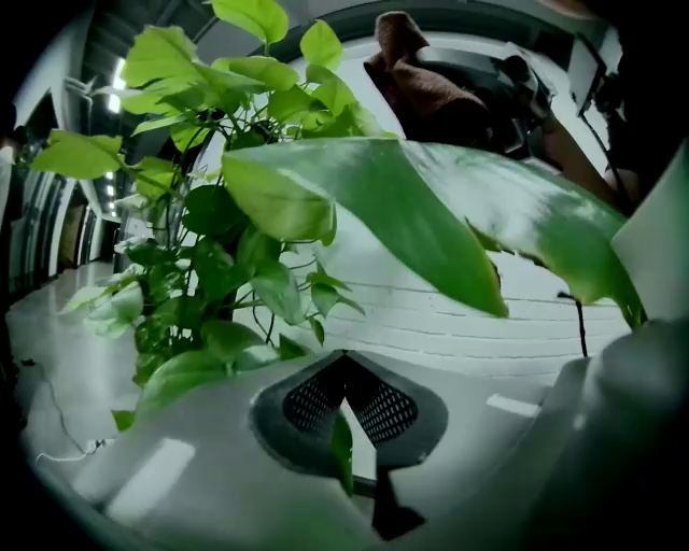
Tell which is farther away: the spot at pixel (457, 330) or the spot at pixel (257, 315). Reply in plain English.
I'd go with the spot at pixel (257, 315).
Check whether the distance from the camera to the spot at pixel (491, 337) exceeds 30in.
No
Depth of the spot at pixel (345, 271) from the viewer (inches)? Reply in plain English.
21.1in, roughly.
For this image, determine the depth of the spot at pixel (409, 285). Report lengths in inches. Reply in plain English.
I'd estimate 18.2in.
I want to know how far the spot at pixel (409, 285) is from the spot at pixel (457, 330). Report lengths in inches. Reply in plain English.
roughly 7.7in
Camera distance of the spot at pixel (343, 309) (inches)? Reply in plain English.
I'd estimate 20.6in.
